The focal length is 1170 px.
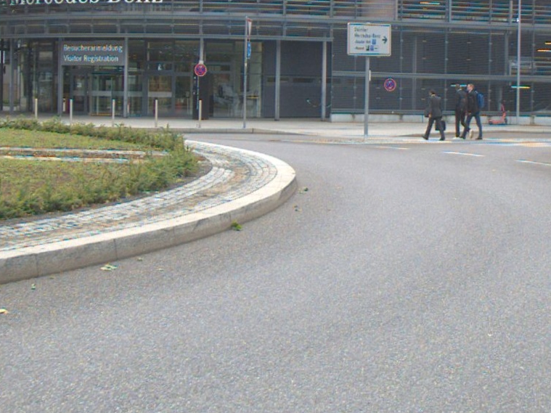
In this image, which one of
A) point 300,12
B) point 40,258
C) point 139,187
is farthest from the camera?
point 300,12

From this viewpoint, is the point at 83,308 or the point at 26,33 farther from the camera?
the point at 26,33

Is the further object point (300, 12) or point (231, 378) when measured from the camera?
point (300, 12)

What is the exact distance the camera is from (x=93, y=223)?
446 inches

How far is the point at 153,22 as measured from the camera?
58426 mm

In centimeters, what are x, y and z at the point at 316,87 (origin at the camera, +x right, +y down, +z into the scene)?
(220, -613, 6330)

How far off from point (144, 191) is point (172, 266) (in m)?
3.80

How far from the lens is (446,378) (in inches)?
254

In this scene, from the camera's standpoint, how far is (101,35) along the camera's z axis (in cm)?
5873

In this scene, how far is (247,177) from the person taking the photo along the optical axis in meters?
17.4

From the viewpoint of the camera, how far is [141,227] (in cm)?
1079

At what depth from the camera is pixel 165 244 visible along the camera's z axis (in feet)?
34.3

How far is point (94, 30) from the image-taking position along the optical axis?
58924 mm

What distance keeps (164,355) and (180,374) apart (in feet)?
1.19

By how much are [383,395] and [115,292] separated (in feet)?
10.6

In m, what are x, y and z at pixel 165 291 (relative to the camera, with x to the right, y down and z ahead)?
(-0.80, 0.59, 8.67)

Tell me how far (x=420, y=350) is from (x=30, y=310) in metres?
2.63

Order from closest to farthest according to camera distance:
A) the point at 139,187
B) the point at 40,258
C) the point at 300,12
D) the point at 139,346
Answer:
the point at 139,346 < the point at 40,258 < the point at 139,187 < the point at 300,12

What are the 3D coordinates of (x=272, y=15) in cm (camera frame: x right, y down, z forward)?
(-14, -913, 5836)

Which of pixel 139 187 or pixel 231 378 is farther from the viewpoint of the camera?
pixel 139 187

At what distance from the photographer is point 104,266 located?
31.2 feet

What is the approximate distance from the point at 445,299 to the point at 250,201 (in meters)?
4.66

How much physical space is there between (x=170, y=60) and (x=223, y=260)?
68.1 m
